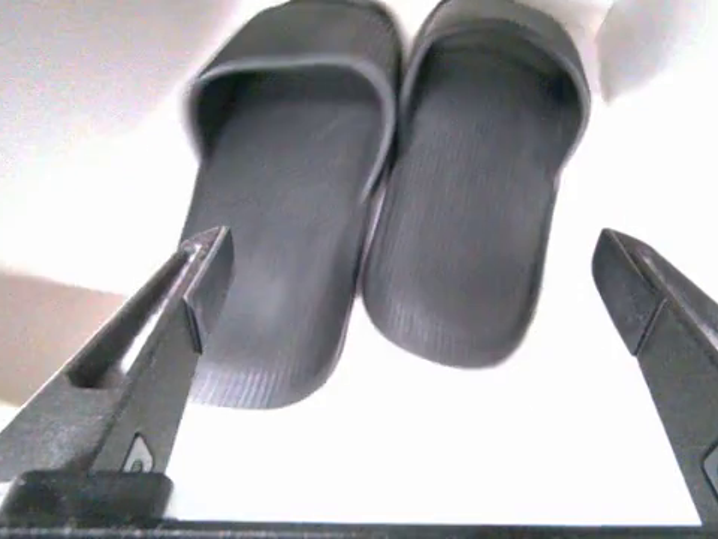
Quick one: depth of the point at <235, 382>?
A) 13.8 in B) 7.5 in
B
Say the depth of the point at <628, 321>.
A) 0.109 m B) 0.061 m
A
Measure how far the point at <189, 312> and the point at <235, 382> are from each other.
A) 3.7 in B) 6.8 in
A
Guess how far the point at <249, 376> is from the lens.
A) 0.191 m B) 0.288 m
A
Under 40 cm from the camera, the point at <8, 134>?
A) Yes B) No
A
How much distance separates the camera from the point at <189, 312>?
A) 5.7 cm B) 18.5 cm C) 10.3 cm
C
